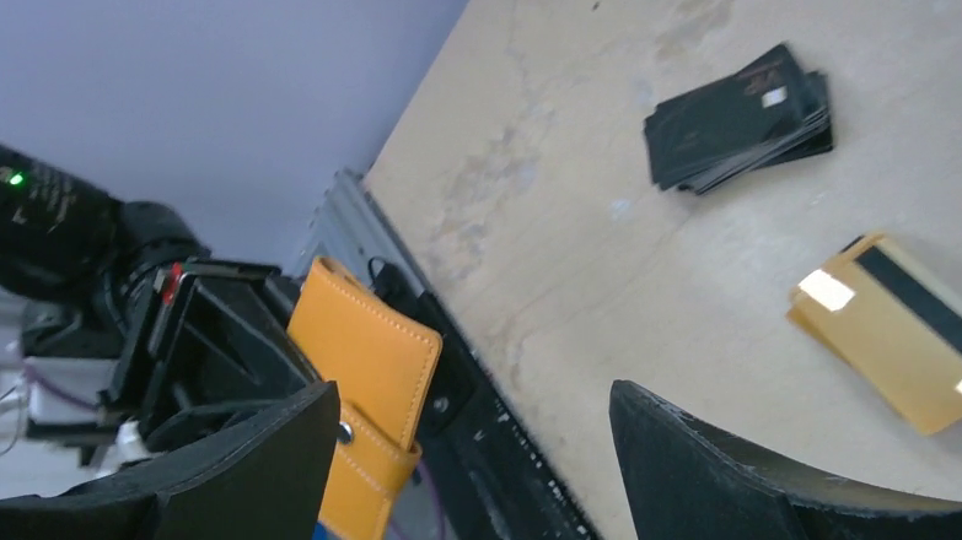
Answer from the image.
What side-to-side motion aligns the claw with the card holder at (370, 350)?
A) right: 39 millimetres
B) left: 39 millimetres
B
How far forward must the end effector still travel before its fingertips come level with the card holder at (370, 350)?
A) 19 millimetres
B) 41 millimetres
B
